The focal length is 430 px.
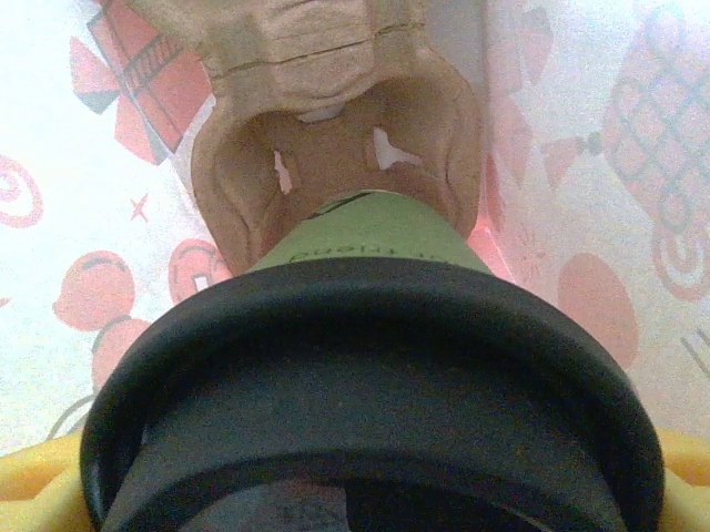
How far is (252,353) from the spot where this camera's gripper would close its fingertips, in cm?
4.7

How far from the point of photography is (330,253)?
7.1 centimetres

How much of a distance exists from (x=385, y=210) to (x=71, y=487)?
8.1cm

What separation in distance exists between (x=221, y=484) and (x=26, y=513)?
3.1 centimetres

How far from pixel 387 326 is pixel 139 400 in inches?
1.46

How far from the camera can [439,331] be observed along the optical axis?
5.6cm

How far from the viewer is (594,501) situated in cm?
5.2

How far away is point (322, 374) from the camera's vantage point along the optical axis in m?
0.051

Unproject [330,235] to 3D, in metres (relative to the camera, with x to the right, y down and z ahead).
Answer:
(-0.005, -0.006, 0.084)

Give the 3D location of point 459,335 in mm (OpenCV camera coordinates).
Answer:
(13, 9, 55)

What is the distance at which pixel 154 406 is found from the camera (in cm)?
6.2

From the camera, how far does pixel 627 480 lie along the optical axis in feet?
0.205

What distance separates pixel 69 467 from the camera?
68 mm

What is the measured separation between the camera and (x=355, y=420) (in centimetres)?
4.6

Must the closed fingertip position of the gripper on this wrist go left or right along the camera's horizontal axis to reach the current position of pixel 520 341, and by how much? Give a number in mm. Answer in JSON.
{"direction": "right", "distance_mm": 19}

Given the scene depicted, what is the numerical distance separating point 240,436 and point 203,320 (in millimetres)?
15

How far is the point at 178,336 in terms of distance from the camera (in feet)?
0.183

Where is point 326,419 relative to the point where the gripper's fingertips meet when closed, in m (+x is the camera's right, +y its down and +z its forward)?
(-0.005, -0.019, -0.046)

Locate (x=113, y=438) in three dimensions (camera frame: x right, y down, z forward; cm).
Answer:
(-3.6, 2.5, 6.3)
